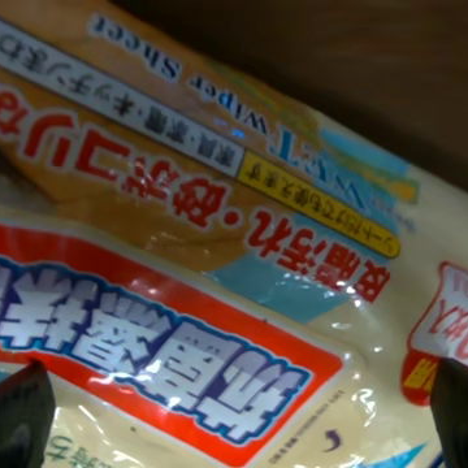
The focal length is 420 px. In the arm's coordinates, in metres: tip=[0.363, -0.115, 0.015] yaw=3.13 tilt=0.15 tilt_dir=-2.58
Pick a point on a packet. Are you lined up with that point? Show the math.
Packet: pixel (242, 280)
Going straight down, the gripper lands at: (241, 383)
Error right in the image ≈ 0.001 m
Error up in the image ≈ 0.025 m
Image right, in the arm's axes = (cos(yaw), sin(yaw)) = (cos(3.13), sin(3.13)) = (-1.000, 0.012)
Image up, in the arm's axes = (-sin(yaw), cos(yaw)) = (-0.012, -1.000)
Move = error right · image right + error up · image up = 0.001 · (-1.000, 0.012) + 0.025 · (-0.012, -1.000) = (-0.001, -0.025) m
Target = tip + move = (0.363, -0.115) + (-0.001, -0.025) = (0.362, -0.140) m
Distance to move = √((-0.001)² + (-0.025)²) = 0.025 m
Lined up (within 0.02 m)? 0.025 ≥ 0.02, so no
